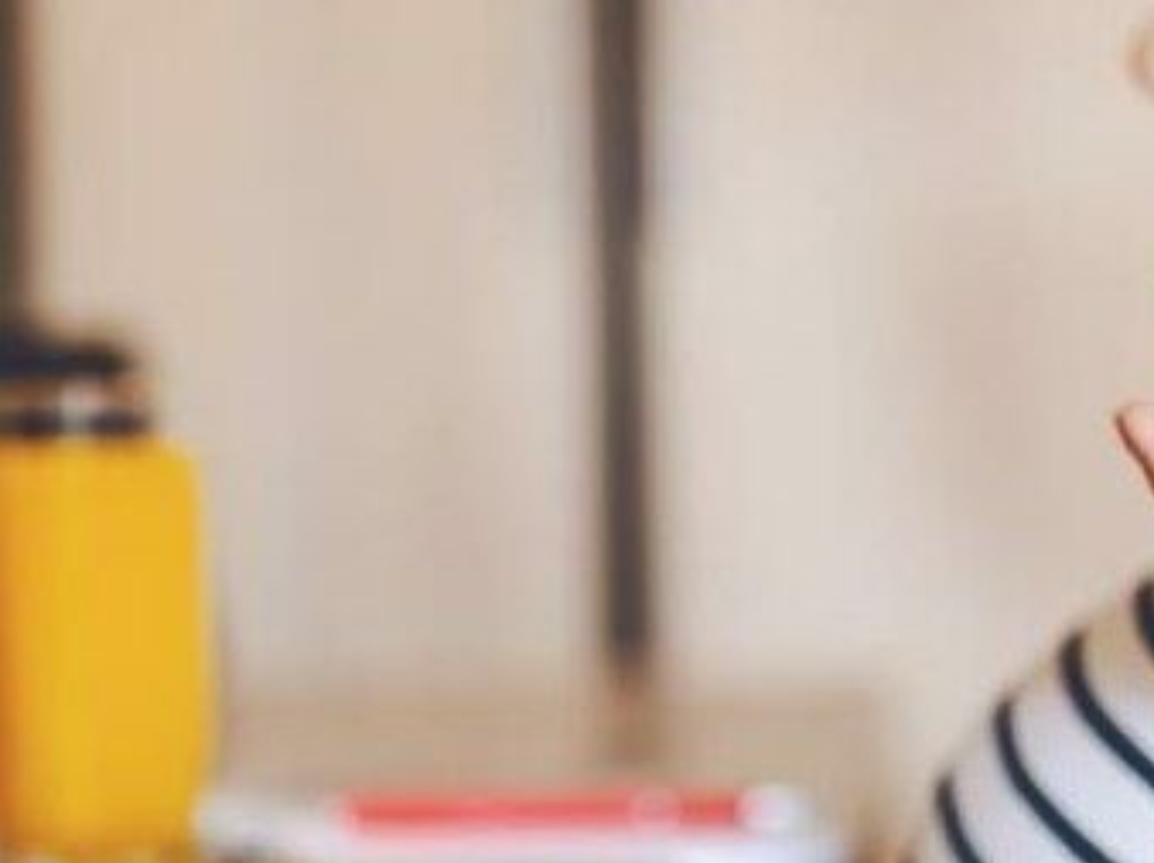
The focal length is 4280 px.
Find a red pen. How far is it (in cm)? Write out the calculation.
Position in the image: (571, 810)
Edge pixels: (336, 810), (807, 810)
Apparent size = 807 - 336 = 471 px
Actual size ≈ 11.4 cm
Depth = focal length · actual size / apparent size = 4280 · 11.4 / 471 = 103.6 cm
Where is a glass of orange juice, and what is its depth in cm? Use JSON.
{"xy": [87, 636], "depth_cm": 99.1}
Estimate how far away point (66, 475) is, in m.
0.988
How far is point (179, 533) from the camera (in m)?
1.006
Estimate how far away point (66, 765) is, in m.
0.987
